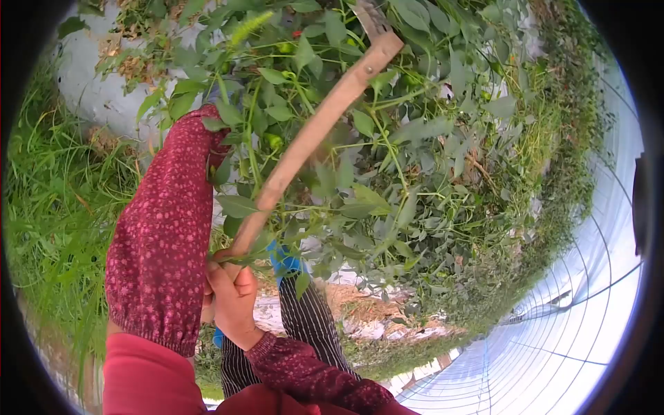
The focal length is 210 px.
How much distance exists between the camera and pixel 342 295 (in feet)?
3.564

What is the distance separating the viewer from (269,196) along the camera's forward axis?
21.2cm

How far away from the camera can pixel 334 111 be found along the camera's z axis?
0.662ft

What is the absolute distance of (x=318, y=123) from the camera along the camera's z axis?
0.203 meters

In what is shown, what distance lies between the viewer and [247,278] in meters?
0.236

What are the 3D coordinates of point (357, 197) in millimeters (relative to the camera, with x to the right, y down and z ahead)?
(41, -11, 271)

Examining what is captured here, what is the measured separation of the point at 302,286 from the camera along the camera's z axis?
13.67 inches

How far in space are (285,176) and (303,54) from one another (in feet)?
0.427

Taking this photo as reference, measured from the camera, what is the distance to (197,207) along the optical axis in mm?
182

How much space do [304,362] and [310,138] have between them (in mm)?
291

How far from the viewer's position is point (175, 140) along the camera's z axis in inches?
7.17

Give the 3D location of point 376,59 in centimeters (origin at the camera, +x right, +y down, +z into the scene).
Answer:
(5.4, -15.6, 18.4)

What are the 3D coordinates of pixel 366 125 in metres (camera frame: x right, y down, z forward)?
(0.043, -0.085, 0.212)

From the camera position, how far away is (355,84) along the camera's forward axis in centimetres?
19.4
